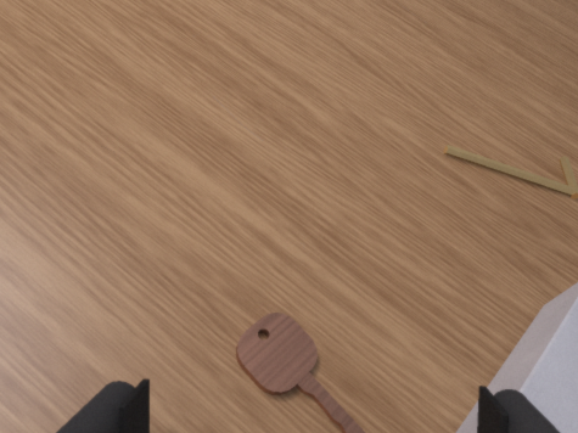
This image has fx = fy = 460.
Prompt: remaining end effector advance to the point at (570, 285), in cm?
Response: 10.4 cm

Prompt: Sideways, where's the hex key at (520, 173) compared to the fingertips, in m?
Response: 0.114 m right

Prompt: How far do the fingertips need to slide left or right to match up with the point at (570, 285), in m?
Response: 0.122 m right

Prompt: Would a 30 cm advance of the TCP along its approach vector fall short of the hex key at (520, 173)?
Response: Nope

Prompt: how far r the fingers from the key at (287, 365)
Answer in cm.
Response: 3.4 cm

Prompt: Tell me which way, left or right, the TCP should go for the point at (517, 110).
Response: Right

